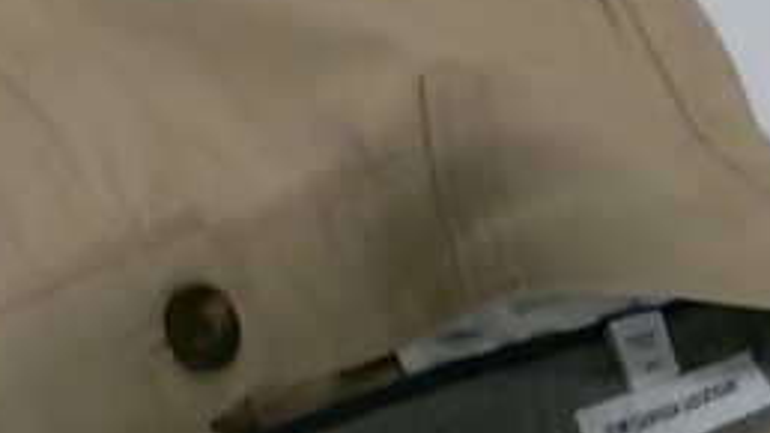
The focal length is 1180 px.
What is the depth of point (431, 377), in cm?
27.5
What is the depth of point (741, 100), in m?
0.38
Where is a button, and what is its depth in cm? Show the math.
Pixel: (201, 326)
Opposite edges: (201, 285), (201, 374)
Span in the image = 374 - 285 = 89 px
Physical span ≈ 1.9 cm
Depth = focal length · physical span / span in the image = 1180 · 1.9 / 89 = 25.2 cm
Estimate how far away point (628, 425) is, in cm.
30.3
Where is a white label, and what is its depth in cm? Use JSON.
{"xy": [678, 410], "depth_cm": 31.5}
